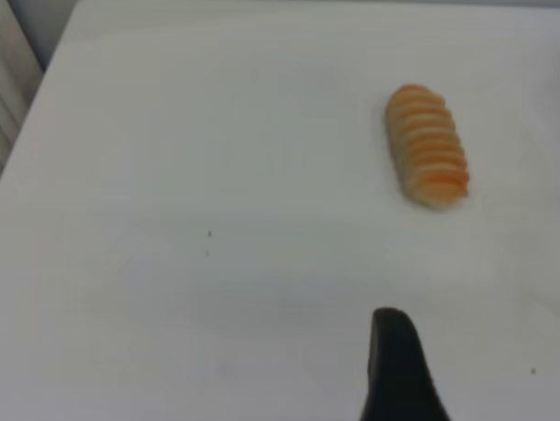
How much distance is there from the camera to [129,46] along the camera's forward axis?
2.249 ft

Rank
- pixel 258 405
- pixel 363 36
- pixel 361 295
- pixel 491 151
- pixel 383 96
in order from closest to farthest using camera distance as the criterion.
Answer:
1. pixel 258 405
2. pixel 361 295
3. pixel 491 151
4. pixel 383 96
5. pixel 363 36

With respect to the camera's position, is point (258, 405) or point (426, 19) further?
point (426, 19)

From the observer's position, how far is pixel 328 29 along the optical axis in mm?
703

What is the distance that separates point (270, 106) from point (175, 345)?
0.943 feet

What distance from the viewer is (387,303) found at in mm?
488

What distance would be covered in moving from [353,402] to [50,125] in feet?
1.386

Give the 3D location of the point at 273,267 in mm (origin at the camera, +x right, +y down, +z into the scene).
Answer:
(-5, 52, 509)

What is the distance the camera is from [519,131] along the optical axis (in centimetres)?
60.3

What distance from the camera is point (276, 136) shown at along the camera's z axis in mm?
602

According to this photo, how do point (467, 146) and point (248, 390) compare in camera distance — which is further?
point (467, 146)

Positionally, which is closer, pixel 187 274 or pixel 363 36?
pixel 187 274

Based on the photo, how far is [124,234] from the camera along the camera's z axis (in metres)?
0.531

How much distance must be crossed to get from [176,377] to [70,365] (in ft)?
0.282

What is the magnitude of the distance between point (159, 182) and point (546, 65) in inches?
18.13

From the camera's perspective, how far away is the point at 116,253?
51.9cm

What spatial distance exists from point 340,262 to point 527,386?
0.588 feet

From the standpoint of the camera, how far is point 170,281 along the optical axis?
19.74 inches

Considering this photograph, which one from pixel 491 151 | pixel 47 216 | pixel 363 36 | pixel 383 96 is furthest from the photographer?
pixel 363 36

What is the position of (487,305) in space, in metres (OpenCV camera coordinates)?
(0.178, 0.082, 0.486)

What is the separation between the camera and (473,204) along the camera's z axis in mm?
548

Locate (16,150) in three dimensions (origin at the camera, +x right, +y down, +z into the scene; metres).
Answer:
(-0.272, -0.062, 0.593)

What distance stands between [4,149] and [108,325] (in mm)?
420
